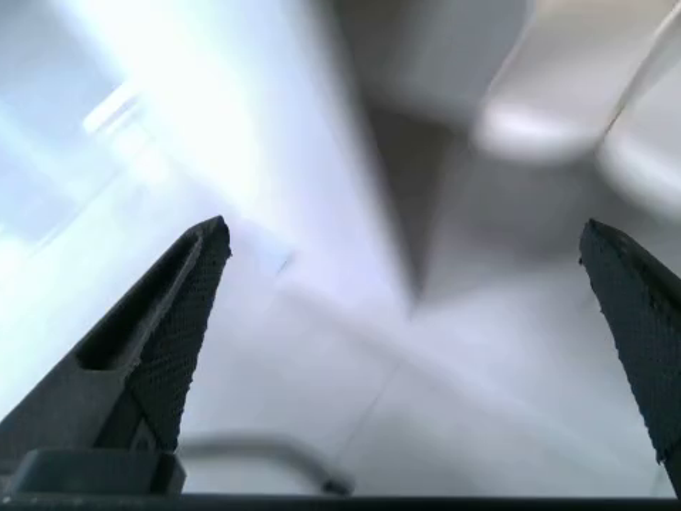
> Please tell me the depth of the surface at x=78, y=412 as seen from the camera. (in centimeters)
7.1
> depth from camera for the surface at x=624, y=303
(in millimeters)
99
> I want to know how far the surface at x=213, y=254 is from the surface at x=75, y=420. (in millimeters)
52
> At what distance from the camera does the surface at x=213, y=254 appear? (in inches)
4.5
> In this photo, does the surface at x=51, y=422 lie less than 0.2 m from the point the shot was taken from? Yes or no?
Yes.
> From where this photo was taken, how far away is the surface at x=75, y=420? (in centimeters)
7.0
